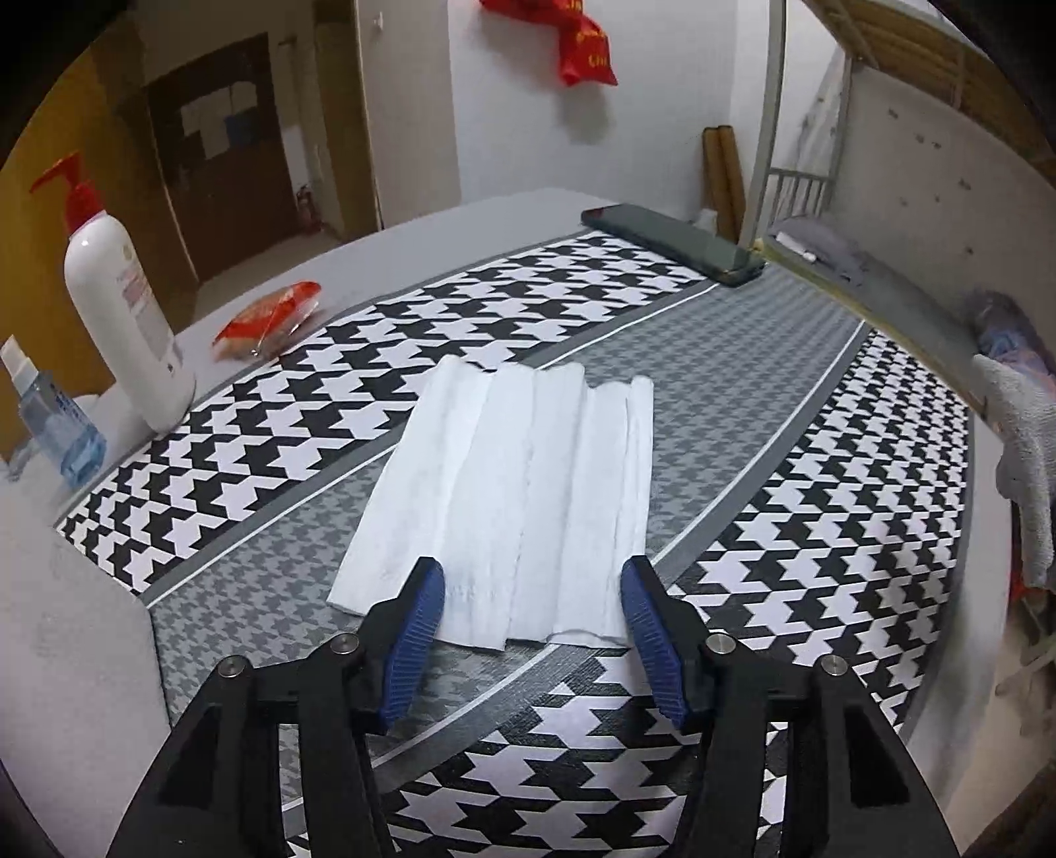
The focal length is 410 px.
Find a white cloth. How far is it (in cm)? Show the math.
Location: (519, 474)
Endpoints: (379, 479), (645, 527)
Apparent span = sqrt((645 - 379)^2 + (527 - 479)^2) = 270 px
Actual span: about 10.0 cm
Distance from the camera = focal length * actual span / apparent span = 410 * 10.0 / 270 = 15.2 cm
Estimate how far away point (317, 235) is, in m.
2.577
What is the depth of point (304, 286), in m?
0.225
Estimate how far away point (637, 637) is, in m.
0.100
